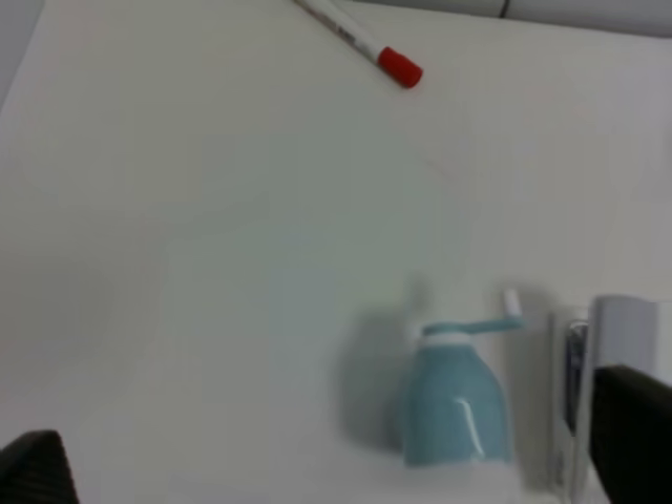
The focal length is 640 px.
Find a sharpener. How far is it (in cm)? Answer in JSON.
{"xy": [454, 403], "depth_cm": 35.1}
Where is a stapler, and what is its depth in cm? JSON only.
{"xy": [583, 379], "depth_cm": 39.1}
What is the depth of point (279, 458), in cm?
41.4
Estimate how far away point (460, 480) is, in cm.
40.9
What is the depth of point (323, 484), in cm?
40.8
